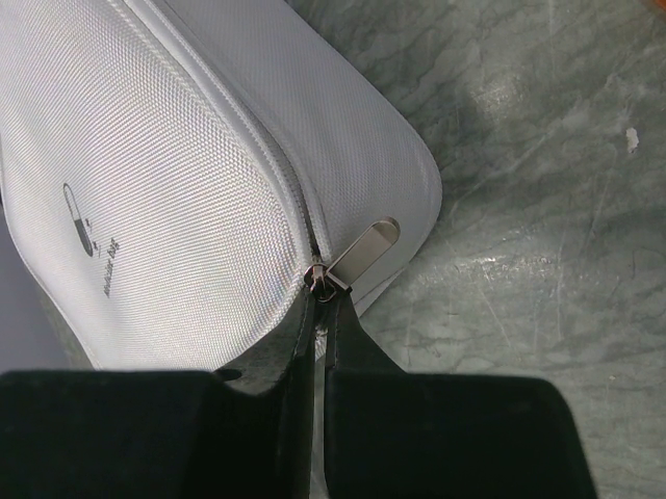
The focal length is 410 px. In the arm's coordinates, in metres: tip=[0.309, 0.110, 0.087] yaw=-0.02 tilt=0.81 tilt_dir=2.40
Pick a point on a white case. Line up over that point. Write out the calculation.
White case: at (213, 146)
Where the gripper would land: (369, 273)
Error right in the image: about -0.026 m
Error up in the image: about 0.054 m
Image right, in the arm's axes = (cos(yaw), sin(yaw)) = (cos(-0.02), sin(-0.02)) = (1.000, -0.020)
Image up, in the arm's axes = (-sin(yaw), cos(yaw)) = (0.020, 1.000)
Move = error right * image right + error up * image up = -0.026 * (1.000, -0.020) + 0.054 * (0.020, 1.000) = (-0.025, 0.055) m
New position = tip + move = (0.309, 0.110) + (-0.025, 0.055) = (0.284, 0.165) m
Length of the move = sqrt((-0.025)^2 + 0.055^2) = 0.060 m
Lined up already (within 0.02 m)? 0.060 >= 0.02, so no
